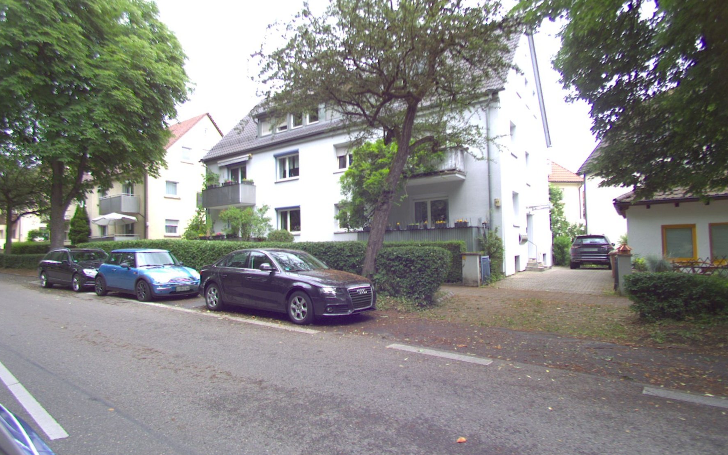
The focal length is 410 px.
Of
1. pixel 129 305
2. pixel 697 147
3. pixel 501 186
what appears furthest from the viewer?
pixel 501 186

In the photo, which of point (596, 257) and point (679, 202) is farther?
point (596, 257)

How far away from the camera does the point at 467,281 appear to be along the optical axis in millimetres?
13161

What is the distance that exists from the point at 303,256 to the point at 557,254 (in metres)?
27.1

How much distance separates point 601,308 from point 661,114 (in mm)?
3886

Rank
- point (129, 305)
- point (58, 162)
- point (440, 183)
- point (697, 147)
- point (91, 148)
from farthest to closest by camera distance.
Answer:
point (58, 162)
point (91, 148)
point (440, 183)
point (129, 305)
point (697, 147)

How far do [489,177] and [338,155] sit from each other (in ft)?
24.9

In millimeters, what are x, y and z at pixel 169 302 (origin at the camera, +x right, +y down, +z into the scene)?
(-5267, 1978, 10868)

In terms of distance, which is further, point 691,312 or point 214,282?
point 214,282

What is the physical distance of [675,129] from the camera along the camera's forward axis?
758cm

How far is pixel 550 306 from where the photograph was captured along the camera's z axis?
9.21m

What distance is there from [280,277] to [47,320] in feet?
16.2

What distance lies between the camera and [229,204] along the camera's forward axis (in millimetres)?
22593

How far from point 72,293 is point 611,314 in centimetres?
1518

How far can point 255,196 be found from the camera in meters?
22.8

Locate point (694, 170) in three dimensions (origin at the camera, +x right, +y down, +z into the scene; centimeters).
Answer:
(593, -100, 757)

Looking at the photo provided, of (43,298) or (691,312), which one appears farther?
(43,298)

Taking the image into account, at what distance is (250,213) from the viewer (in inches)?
784

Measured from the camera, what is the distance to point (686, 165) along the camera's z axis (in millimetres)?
7628

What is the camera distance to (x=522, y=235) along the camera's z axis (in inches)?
686

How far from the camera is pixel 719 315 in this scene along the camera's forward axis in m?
6.60

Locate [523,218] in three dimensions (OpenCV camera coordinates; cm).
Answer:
(699, -40, 1819)

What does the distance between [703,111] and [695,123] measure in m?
0.25
